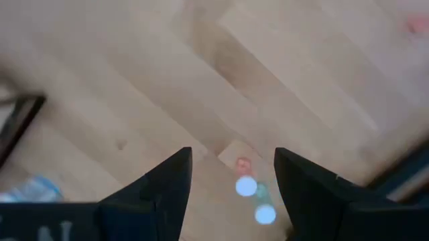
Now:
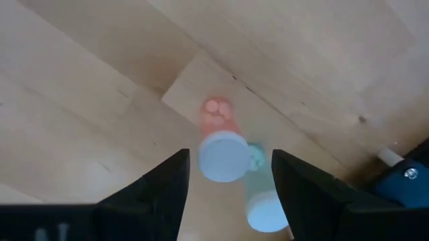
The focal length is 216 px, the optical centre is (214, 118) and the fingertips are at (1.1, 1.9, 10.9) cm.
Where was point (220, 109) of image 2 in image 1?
[244, 164]
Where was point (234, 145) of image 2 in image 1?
[250, 181]
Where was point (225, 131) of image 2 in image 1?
[247, 175]
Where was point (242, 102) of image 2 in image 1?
[255, 161]
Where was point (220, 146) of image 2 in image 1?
[246, 180]
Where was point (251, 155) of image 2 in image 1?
[259, 188]
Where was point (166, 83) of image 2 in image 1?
[221, 149]
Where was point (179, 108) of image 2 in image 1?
[225, 161]
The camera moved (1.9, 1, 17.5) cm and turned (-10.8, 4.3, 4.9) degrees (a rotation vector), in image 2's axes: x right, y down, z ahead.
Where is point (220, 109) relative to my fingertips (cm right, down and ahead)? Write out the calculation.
Match in image 1: (244, 164)
Lens distortion: small, but the shift is too small to rely on once the turn is undone
Depth ≈ 14.6 cm
Right of the camera = (x - centre x) * depth / focal length = (220 - 214) * 14.6 / 216 = 0.4 cm
Down from the camera = (y - centre y) * depth / focal length = (109 - 118) * 14.6 / 216 = -0.6 cm
From the fingertips = (right, down, depth) - fingertips = (0.4, -0.6, 14.6) - (1.1, 1.9, 10.9) = (-0.7, -2.5, 3.7) cm
Between the fingers? no
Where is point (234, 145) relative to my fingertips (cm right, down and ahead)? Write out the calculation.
Match in image 1: (250, 181)
Lens distortion: small
Without the rotation = (250, 181) rotated by (10.8, -4.3, -4.9) degrees = (236, 136)
Disparity in y = 136 - 145 = -9 px, too small to triangulate
Depth ≈ 10.5 cm
Right of the camera = (x - centre x) * depth / focal length = (234 - 214) * 10.5 / 216 = 1.0 cm
Down from the camera = (y - centre y) * depth / focal length = (145 - 118) * 10.5 / 216 = 1.3 cm
From the fingertips = (right, down, depth) - fingertips = (1.0, 1.3, 10.5) - (1.1, 1.9, 10.9) = (-0.1, -0.6, -0.4) cm
Between the fingers? yes
